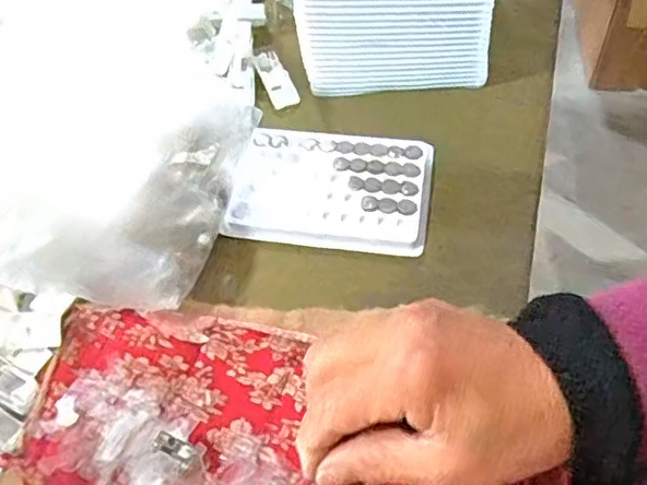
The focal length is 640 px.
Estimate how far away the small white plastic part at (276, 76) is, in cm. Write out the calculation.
Endpoints: (262, 51), (289, 107)
Real span ≈ 4.7 cm
Span in pixels = √((289 - 262)² + (107 - 51)²) = 62 px
Distance = focal length × real span / span in pixels = 640 × 4.7 / 62 = 48.5 cm
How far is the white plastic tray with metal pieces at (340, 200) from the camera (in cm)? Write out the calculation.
Endpoints: (234, 181), (429, 202)
Real span ≈ 12.8 cm
Span in pixels = √((429 - 234)² + (202 - 181)²) = 196 px
Distance = focal length × real span / span in pixels = 640 × 12.8 / 196 = 41.8 cm
